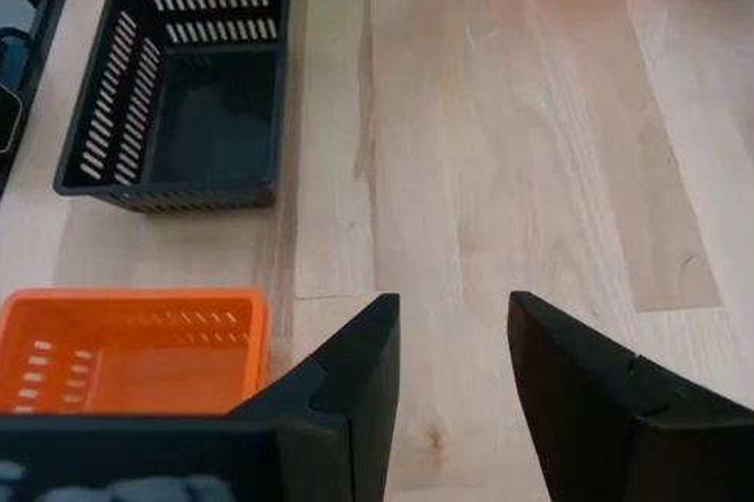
In an upside-down mirrored copy of this picture, flipped only top to bottom, which half holds the orange basket at pixel (98, 352): right or left?
A. left
B. right
A. left
In an unaltered print of this photo, which half, right or left, should you tell a friend to check for the orange basket at pixel (98, 352)?
A. left
B. right
A. left
Swinging the camera right or left: which one points it more away from the black basket at pixel (174, 140)?
A. left
B. right
B. right
